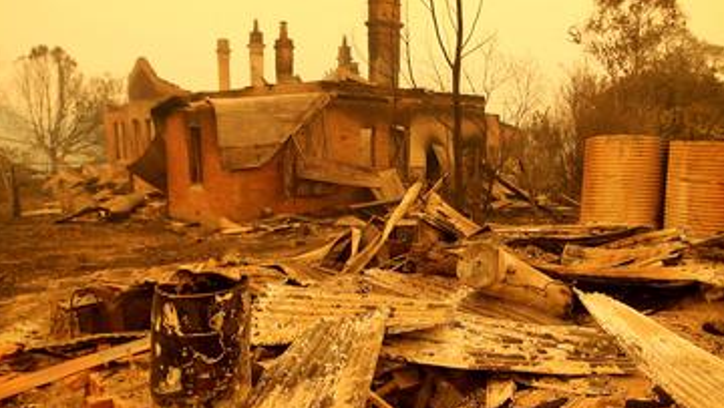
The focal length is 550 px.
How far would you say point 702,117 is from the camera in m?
14.5

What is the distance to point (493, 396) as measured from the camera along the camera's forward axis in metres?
3.77

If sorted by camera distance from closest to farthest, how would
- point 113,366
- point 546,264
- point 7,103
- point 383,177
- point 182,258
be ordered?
point 113,366 → point 546,264 → point 182,258 → point 383,177 → point 7,103

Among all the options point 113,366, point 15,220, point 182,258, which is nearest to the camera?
point 113,366

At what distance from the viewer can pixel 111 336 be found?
19.1 ft

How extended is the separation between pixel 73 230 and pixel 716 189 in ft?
49.9

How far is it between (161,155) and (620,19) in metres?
17.3

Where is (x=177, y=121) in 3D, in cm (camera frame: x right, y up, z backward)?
(-492, 232, -1606)

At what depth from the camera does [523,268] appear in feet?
17.7

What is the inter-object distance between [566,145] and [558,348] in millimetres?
11785

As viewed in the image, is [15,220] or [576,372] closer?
[576,372]

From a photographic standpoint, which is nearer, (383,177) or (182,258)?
(182,258)

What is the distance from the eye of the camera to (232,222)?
47.9 feet

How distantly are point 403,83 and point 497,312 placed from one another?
15026mm

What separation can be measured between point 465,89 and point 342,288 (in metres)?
11.5

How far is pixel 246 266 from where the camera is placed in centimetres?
699

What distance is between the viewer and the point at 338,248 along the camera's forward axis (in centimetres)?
793

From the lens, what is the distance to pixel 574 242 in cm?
733

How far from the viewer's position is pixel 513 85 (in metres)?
14.8

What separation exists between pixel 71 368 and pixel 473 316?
3.42 m

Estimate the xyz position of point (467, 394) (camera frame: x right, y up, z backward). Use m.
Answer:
(0.82, -1.43, -4.17)

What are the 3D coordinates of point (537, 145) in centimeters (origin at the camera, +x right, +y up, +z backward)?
(516, 170, -1539)

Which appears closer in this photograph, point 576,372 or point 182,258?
point 576,372
